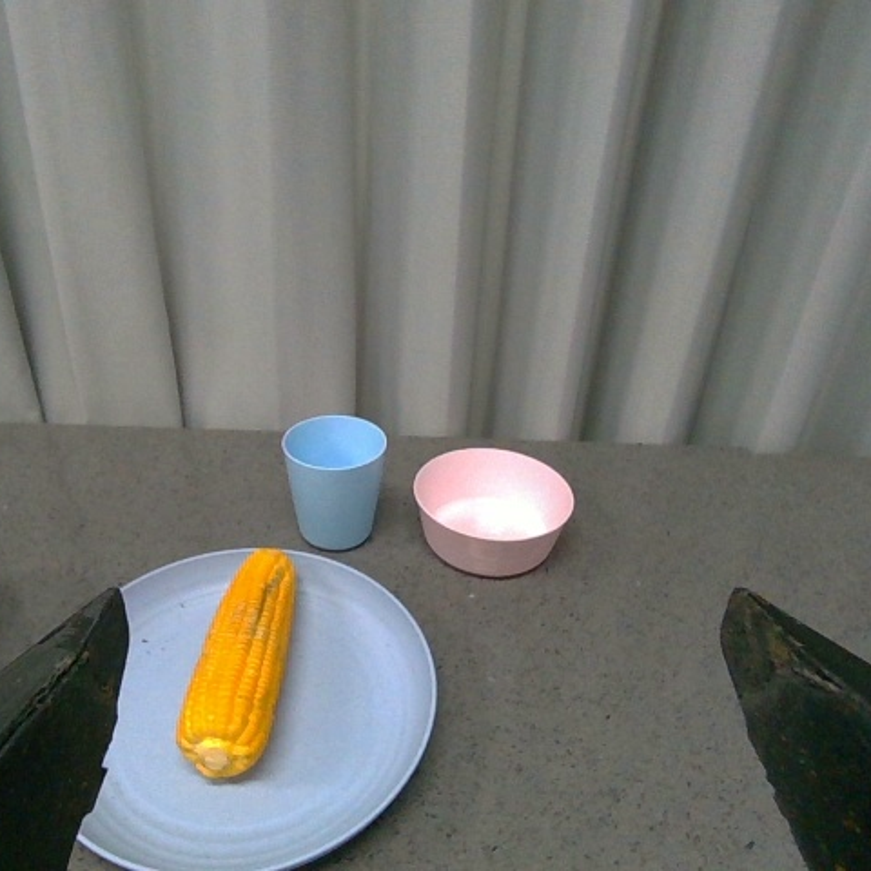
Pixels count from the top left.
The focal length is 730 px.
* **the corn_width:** 1.8 inches
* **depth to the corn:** 14.7 inches
